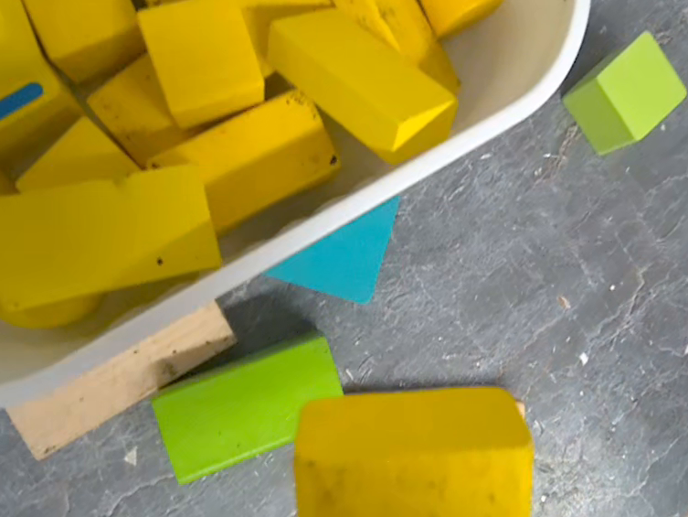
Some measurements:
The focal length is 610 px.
Operator: If the yellow block near (415, 500) and the yellow building blocks were slid sideways until both sat on one line of sight from the camera, which would be hidden behind the other, the yellow block near (415, 500) or the yellow building blocks?
Robot: The yellow building blocks.
Operator: With x increasing rightward in the image, would sorting the list [the yellow building blocks, the yellow block near (415, 500)] by ascending x leave it unchanged?
Robot: Yes.
Operator: If you cut the photo vertically between the green brick near (237, 413) and the yellow block near (415, 500), would the yellow block near (415, 500) be on the left-hand piece?
Robot: No.
Operator: If the two objects were actually the same size, which would look smaller in the image, the yellow building blocks or the yellow block near (415, 500)?
Robot: The yellow building blocks.
Operator: If I nudge the green brick near (237, 413) away from the yellow building blocks, which way does it travel in the photo, right or left?
Robot: Right.
